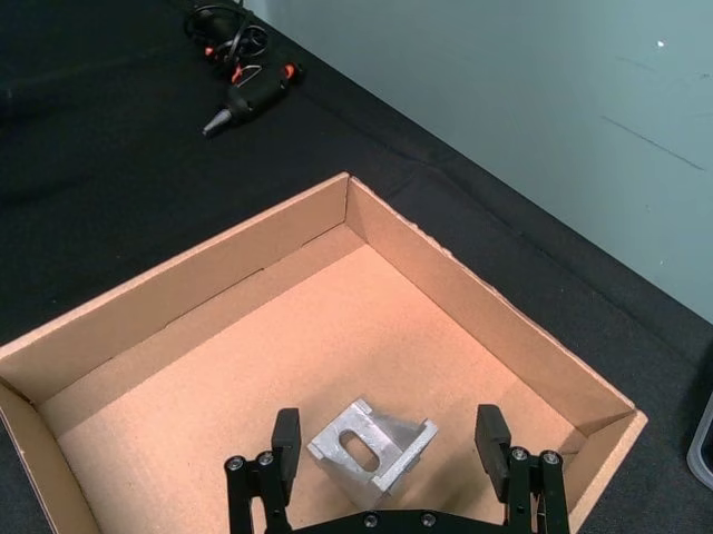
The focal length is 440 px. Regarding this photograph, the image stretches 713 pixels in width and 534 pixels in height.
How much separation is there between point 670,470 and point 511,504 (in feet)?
0.507

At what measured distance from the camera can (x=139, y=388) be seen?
21.3 centimetres

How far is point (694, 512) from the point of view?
0.207 m

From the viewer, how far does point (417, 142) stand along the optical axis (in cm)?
36.2

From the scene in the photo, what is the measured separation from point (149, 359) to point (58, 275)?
0.083 metres

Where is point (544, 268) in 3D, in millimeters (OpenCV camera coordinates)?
(126, 0, 292)

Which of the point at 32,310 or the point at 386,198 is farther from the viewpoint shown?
the point at 386,198

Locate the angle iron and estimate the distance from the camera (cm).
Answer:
[373, 446], 20.1 cm

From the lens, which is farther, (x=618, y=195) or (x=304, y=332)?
(x=618, y=195)

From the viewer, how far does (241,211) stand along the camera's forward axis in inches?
11.66

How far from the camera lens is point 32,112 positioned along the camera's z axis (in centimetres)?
33.5

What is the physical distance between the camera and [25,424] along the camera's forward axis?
0.175 m

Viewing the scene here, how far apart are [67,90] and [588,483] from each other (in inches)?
17.42

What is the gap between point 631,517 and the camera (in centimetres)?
20.2

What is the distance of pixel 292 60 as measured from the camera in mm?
390

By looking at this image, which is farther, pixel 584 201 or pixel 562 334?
pixel 584 201

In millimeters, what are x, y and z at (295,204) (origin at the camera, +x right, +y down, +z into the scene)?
(-34, -36, 250)

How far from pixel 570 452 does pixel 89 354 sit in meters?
0.239
